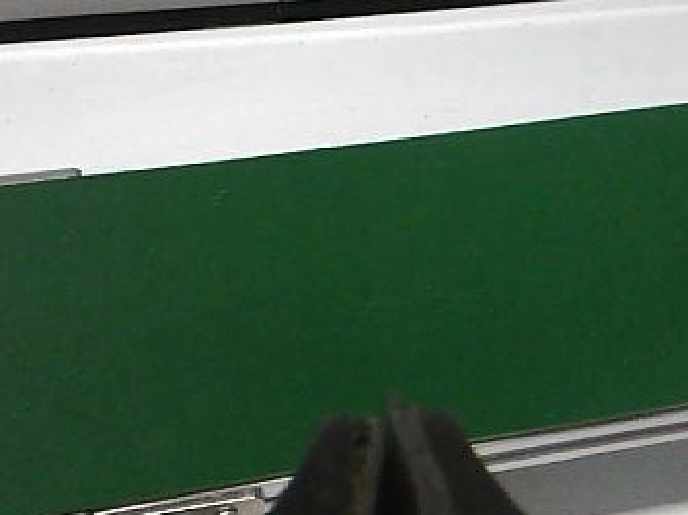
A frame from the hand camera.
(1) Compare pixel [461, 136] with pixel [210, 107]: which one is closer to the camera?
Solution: Pixel [461, 136] is nearer the lens.
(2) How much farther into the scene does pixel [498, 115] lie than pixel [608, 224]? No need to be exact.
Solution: 15 centimetres.
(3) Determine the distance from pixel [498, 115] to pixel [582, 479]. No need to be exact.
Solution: Straight line: 24 centimetres.
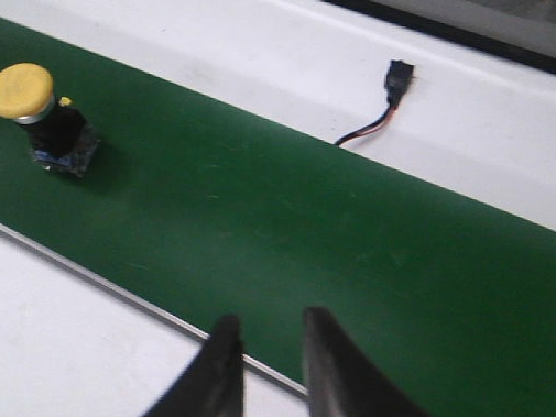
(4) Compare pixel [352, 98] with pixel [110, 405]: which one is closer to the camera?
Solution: Pixel [110, 405] is nearer the lens.
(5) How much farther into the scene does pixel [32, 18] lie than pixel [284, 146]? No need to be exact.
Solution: 17 centimetres.
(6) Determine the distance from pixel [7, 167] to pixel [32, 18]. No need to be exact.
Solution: Straight line: 23 centimetres.
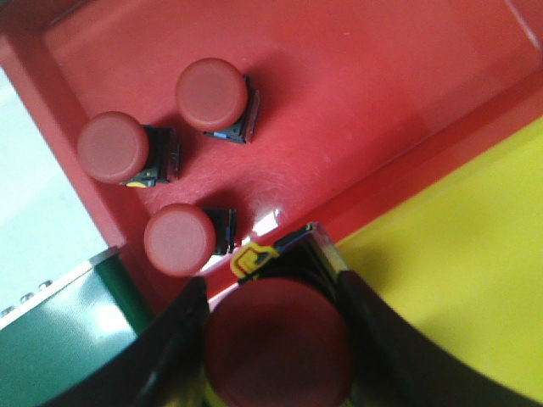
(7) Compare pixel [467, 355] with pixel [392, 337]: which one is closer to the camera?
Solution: Pixel [392, 337] is nearer the lens.
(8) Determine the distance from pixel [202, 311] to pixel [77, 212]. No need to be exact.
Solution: Straight line: 24 centimetres.
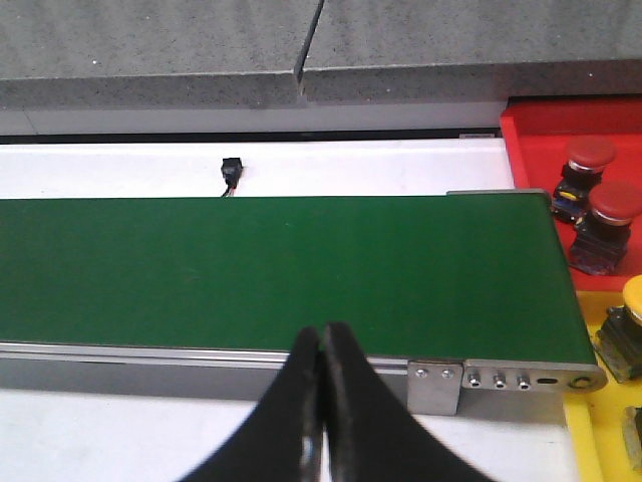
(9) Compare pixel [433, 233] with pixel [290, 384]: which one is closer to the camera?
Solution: Pixel [290, 384] is nearer the lens.
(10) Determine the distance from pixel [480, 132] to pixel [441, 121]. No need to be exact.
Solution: Straight line: 5 centimetres.
